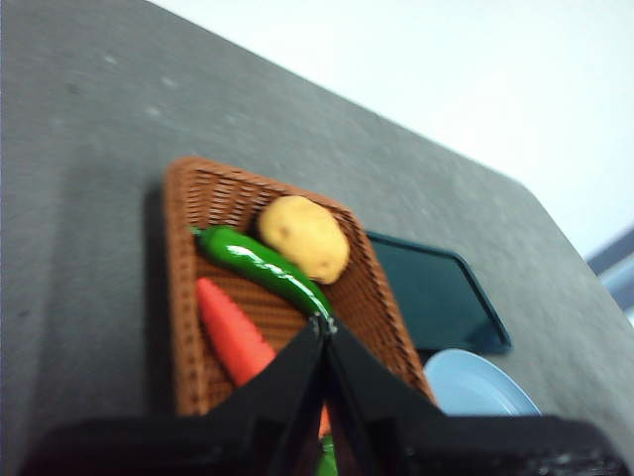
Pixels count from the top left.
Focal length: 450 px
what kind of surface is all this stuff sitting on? it's all on a flat, plain grey surface.
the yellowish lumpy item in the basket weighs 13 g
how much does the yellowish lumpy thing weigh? it weighs 13 g
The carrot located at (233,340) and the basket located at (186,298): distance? Around 5.2 centimeters.
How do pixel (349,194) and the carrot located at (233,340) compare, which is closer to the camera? The carrot located at (233,340).
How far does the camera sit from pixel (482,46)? Around 81.4 centimeters.
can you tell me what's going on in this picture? a dark gripper is reaching in over a brown woven basket that holds a yellowish lumpy item, a long green one and a reddish-orange one. a dark green tray and a light blue plate sit beside the basket.
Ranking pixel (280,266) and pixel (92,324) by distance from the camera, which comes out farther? Pixel (280,266).
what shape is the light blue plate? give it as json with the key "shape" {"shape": "round"}
